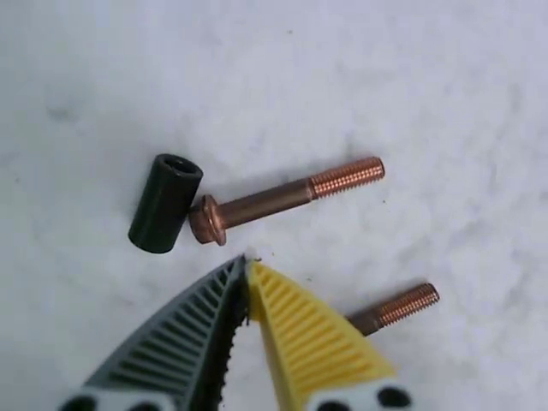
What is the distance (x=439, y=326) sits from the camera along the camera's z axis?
0.534 feet

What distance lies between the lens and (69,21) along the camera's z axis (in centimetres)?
11.1

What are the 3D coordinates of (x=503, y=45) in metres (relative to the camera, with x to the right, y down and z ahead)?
(0.069, -0.045, 0.114)

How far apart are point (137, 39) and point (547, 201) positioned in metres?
0.146

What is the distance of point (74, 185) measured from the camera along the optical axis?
0.134m

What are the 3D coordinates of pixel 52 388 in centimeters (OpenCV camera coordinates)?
(-9.9, 8.7, 18.0)

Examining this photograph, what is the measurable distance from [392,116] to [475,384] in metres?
0.137

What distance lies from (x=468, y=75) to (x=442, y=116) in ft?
0.044

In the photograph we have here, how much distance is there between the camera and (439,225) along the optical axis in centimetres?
14.1

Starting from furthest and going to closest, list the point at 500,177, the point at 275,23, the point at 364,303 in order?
the point at 364,303 → the point at 500,177 → the point at 275,23

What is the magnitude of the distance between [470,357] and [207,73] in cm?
16.1

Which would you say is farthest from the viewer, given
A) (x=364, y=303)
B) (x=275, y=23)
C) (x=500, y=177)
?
(x=364, y=303)

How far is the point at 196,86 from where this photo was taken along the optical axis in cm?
11.9

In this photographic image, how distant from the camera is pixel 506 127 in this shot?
0.125 meters

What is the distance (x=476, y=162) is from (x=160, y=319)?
0.110 metres

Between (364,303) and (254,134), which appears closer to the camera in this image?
(254,134)

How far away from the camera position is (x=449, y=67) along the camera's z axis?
11.6 centimetres

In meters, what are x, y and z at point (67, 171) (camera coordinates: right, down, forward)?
(-0.067, -0.010, 0.132)

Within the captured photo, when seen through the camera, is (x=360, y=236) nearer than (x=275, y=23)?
No

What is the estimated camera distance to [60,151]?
0.421 feet

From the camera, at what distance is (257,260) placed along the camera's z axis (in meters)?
0.148

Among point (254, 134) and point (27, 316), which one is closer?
point (254, 134)

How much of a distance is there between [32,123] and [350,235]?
11.3 cm
